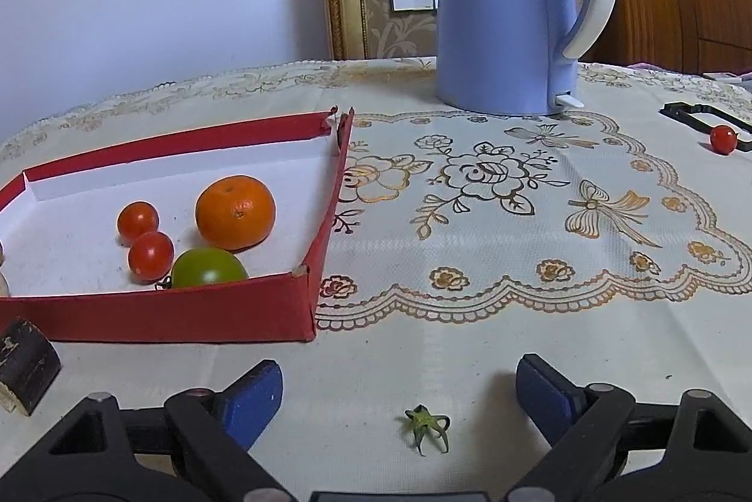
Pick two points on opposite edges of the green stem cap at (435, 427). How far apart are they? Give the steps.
Actual size ≈ 1.3 cm
Edges: (413, 435), (450, 423)
Size in the image = √((450 - 413)² + (435 - 423)²) = 39 px
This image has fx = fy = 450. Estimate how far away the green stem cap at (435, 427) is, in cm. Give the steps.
Depth = focal length · actual size / size in the image = 450 · 1.3 / 39 = 15.0 cm
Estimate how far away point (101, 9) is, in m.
0.758
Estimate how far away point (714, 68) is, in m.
0.912
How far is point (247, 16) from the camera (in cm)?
85.8
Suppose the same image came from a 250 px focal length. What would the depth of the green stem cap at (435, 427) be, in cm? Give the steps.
Depth = focal length · actual size / size in the image = 250 · 1.3 / 39 = 8.3 cm
